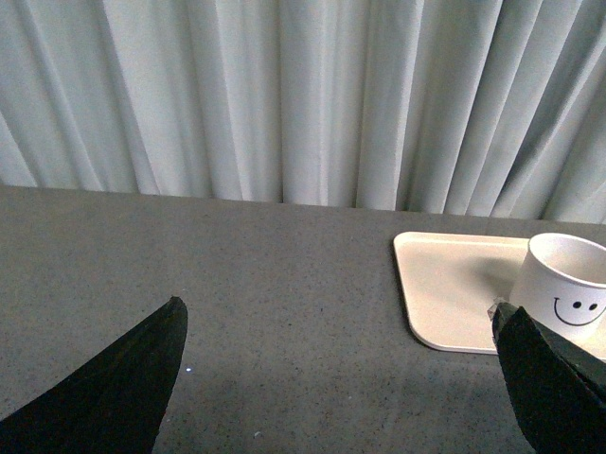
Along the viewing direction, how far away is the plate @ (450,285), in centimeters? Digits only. 48.8
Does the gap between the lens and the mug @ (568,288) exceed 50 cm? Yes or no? no
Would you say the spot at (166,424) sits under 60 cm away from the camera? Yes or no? yes
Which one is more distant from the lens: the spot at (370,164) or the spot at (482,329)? spot at (370,164)
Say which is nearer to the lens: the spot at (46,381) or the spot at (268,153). spot at (46,381)
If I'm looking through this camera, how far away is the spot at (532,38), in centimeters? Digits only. 48.3
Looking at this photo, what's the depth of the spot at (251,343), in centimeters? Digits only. 39.7
